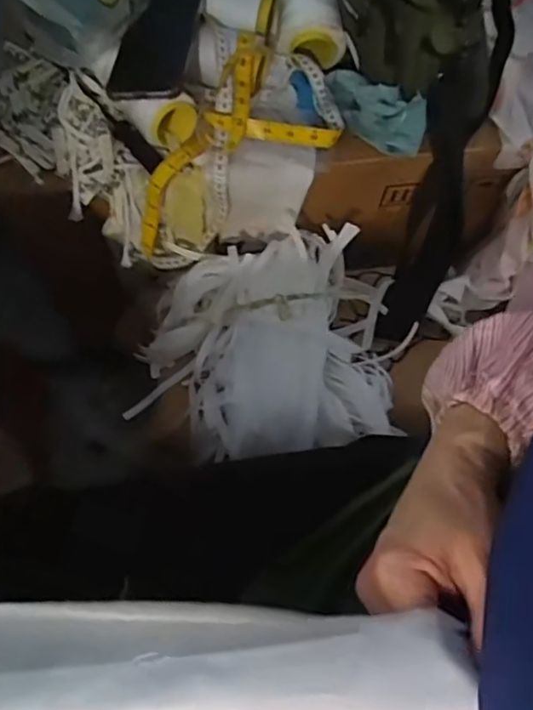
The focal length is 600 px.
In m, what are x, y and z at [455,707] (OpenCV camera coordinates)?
(0.075, 0.140, 0.244)

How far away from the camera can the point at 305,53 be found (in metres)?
0.675

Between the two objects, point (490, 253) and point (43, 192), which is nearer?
point (43, 192)

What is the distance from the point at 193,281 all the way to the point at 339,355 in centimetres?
17.9

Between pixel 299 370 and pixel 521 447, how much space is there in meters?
0.324

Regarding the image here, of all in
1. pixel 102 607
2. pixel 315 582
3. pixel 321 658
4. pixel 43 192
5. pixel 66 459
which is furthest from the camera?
pixel 66 459

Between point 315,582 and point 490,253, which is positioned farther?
point 490,253

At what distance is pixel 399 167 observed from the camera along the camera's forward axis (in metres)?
0.673

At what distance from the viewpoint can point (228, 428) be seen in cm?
61.8

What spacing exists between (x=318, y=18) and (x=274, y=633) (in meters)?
0.637

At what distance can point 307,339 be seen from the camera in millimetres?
631

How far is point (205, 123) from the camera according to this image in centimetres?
64.5

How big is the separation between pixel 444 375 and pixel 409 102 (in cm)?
36.7

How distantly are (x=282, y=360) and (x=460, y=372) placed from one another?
28.9 cm

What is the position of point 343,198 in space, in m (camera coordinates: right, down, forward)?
(0.092, -0.188, 0.719)

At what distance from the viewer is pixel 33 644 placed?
10.55 inches

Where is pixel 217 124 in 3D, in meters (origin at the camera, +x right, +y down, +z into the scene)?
(-0.053, -0.248, 0.637)

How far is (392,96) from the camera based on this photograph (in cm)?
62.3

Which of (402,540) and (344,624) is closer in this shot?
(344,624)

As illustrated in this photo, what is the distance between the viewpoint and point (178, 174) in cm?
62.3

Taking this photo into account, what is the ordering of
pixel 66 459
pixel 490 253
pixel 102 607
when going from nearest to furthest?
pixel 102 607 → pixel 490 253 → pixel 66 459

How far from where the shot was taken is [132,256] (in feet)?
2.295

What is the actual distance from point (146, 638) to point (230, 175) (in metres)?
0.491
